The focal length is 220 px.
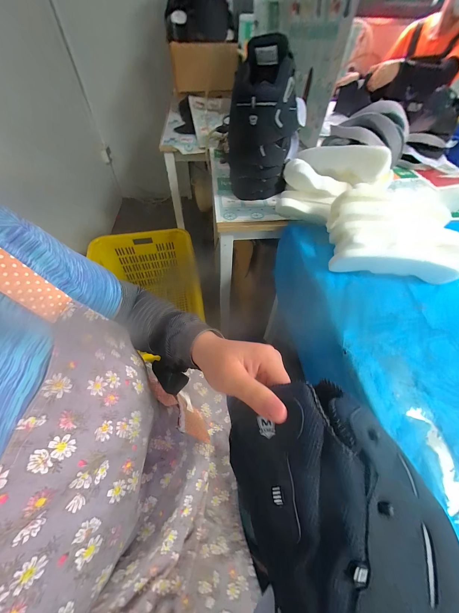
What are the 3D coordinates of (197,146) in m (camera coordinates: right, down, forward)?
(-0.131, -0.662, 0.925)

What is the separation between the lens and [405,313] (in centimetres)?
46.3

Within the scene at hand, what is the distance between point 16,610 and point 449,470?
468 mm

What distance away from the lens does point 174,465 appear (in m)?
0.335

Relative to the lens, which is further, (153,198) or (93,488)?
(153,198)

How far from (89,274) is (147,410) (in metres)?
0.185

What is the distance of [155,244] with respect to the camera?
4.094 ft

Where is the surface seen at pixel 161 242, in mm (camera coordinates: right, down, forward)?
(-384, -357, 1249)

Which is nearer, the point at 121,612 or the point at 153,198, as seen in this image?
the point at 121,612

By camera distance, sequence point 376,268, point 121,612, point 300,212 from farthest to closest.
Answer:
point 300,212
point 376,268
point 121,612

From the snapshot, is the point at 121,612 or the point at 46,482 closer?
the point at 46,482

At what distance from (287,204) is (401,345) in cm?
39.2

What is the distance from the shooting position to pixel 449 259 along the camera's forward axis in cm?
46.4

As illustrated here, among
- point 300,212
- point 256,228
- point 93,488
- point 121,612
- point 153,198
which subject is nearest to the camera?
point 93,488

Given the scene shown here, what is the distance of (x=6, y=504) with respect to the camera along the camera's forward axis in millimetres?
148

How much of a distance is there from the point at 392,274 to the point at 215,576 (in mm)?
664

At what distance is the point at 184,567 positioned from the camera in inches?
14.20

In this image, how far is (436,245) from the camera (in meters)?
0.481

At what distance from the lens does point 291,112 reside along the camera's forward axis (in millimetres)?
527

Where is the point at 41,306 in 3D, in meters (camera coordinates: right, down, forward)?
(-0.170, 0.000, 0.201)

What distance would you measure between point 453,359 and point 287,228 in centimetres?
47.4

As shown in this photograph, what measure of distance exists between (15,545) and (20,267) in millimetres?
203

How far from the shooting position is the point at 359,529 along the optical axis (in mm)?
137
